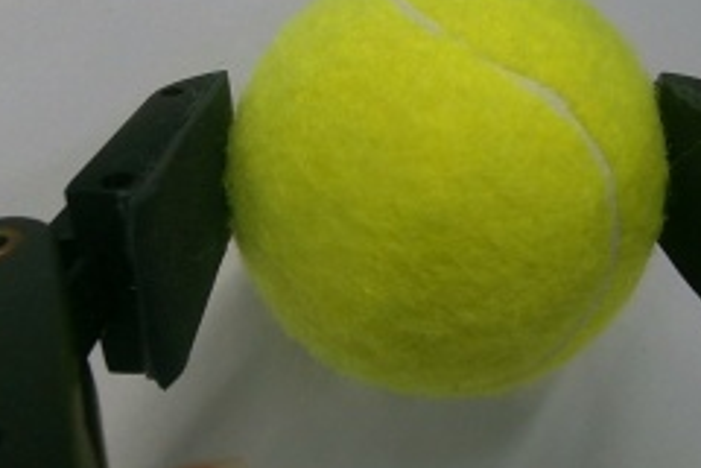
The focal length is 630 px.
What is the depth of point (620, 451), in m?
0.13
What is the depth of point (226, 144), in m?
0.10
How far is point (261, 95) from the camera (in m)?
0.10
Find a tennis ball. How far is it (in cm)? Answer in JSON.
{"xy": [445, 179], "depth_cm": 8.0}
